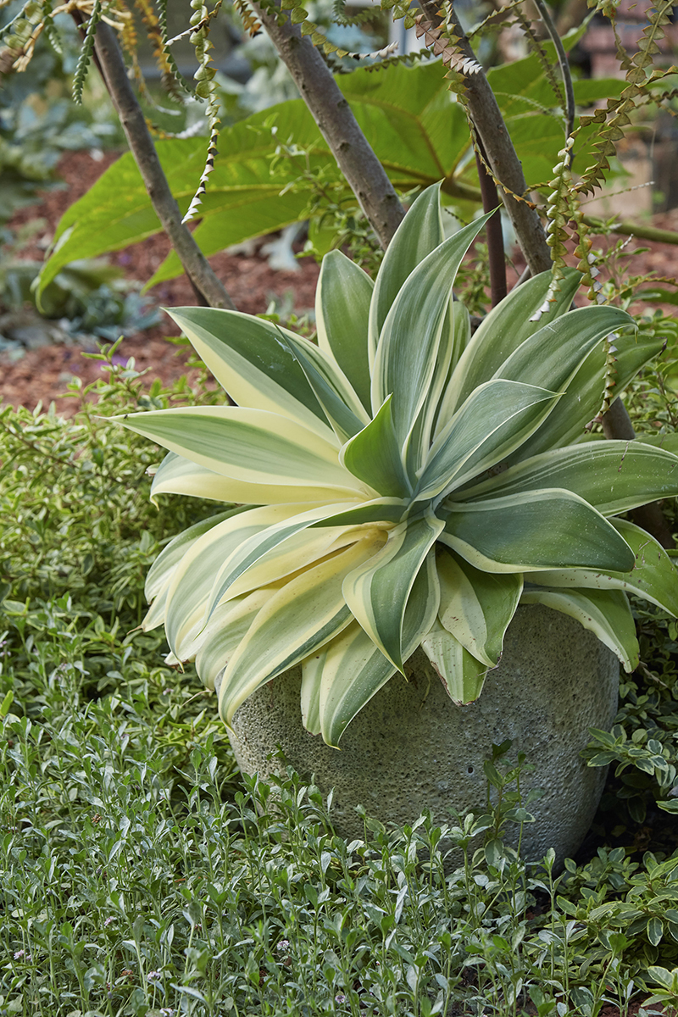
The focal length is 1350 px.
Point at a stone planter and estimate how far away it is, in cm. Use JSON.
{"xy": [453, 736], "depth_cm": 159.1}
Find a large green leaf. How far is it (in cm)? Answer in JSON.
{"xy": [280, 197], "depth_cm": 230.0}
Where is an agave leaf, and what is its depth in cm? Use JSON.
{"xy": [248, 447], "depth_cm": 166.5}
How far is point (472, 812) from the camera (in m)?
1.61
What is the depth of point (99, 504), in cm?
226.3
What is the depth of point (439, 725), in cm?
159.1
